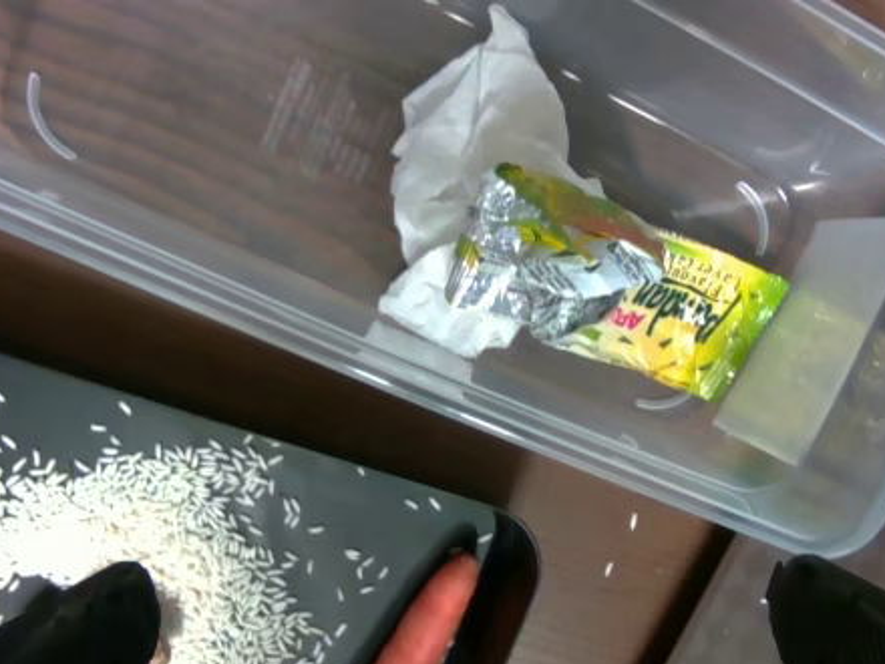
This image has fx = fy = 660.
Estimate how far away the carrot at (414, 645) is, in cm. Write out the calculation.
Real span ≈ 2.2 cm
Edge pixels: (395, 633), (441, 661)
Span in pixels = √((441 − 395)² + (661 − 633)²) = 54 px
Distance from the camera = focal length × real span ÷ span in pixels = 660 × 2.2 ÷ 54 = 26.9 cm
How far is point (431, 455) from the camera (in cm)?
27.1
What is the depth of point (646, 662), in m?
0.29
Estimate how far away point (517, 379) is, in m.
0.27
